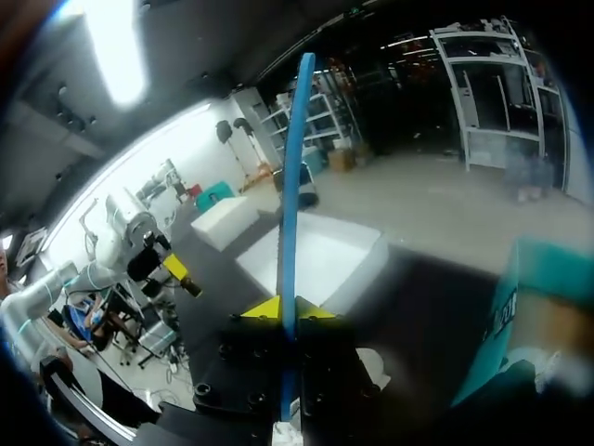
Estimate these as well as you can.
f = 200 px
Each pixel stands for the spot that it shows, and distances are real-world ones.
Please determine how far apart point [239, 311] and point [348, 155] are. Round it.
10 ft
Please determine how far apart point [326, 137] and point [320, 286] are. Round it.
12 ft
Please determine how far apart point [448, 137] and point [204, 303] are. Round it.
14 ft
How much farther than point [239, 311] is point [348, 155] from the camera? Round it.
8 ft
Is the separation between point [326, 137] and the camera under 20 ft? (yes/no)
Yes
Do you think point [448, 137] or point [320, 286] is closer to the camera?
Point [320, 286]
What's the distance from my viewpoint to point [157, 360]? Round it.
5 ft
